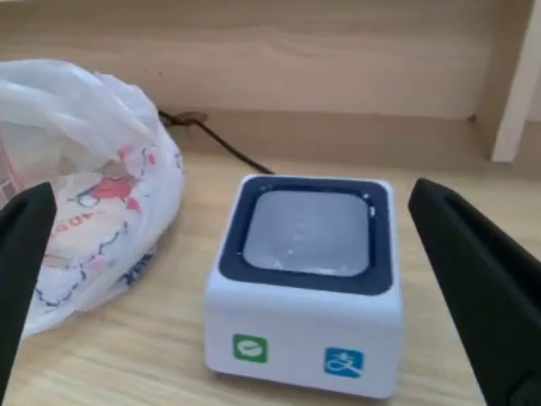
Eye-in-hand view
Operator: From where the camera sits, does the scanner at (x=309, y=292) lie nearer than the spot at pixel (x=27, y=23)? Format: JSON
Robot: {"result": true}
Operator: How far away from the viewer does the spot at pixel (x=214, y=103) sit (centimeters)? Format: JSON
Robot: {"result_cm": 58}
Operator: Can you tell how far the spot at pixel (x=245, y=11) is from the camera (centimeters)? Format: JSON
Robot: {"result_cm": 52}
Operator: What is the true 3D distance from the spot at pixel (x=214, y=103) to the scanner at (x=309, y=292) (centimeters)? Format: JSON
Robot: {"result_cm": 41}
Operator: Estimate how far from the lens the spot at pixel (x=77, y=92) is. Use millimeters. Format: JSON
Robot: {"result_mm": 409}
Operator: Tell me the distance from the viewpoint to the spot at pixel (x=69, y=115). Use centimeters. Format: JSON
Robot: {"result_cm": 41}
